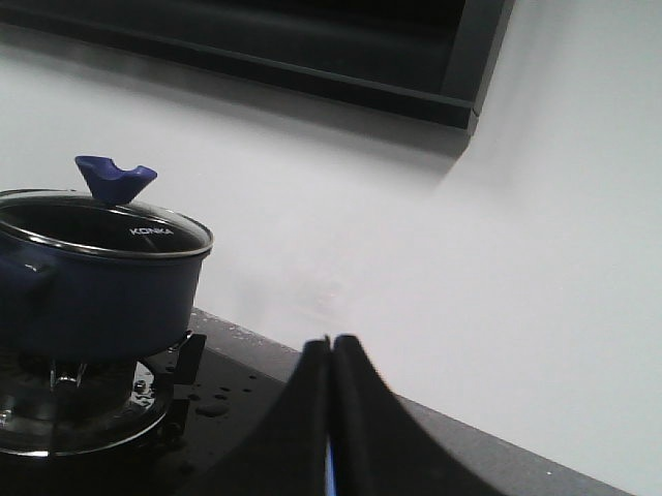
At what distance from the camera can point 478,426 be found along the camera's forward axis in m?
0.57

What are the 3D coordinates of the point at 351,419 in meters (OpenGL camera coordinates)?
(0.003, -0.029, -0.081)

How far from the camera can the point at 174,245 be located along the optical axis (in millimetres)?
396

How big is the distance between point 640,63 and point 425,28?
209 mm

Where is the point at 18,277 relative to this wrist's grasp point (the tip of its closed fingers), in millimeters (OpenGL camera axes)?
(-210, 5, -220)

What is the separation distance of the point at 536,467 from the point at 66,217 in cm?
49.2

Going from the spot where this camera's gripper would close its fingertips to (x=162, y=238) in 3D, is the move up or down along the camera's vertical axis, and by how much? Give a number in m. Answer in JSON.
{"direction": "up", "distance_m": 0.031}

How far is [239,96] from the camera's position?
655 millimetres

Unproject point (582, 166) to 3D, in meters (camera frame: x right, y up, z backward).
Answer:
(0.249, 0.071, -0.512)

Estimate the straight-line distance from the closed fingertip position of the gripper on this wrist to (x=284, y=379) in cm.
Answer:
46.1

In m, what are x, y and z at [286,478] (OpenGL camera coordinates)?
(-0.006, -0.030, -0.064)

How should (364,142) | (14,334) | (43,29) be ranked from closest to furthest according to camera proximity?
(14,334)
(364,142)
(43,29)

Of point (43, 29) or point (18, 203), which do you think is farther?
point (43, 29)

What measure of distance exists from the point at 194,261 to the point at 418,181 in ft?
0.91

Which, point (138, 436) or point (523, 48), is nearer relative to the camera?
point (138, 436)

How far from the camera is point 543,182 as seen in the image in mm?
526

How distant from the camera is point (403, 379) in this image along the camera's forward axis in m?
0.60

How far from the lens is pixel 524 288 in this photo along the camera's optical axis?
1.770ft

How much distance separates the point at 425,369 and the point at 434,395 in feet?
0.10

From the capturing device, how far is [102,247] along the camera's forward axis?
1.151 ft

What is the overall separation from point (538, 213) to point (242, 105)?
1.252 feet

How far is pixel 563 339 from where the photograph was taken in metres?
0.53

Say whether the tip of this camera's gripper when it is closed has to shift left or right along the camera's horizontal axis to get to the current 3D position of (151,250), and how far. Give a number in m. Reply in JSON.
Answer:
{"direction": "left", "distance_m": 0.135}

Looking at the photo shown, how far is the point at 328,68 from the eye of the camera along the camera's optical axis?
0.56 m

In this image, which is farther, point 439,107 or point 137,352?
point 439,107

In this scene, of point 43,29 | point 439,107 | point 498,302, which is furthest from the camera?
point 43,29

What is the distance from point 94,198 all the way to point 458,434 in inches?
16.69
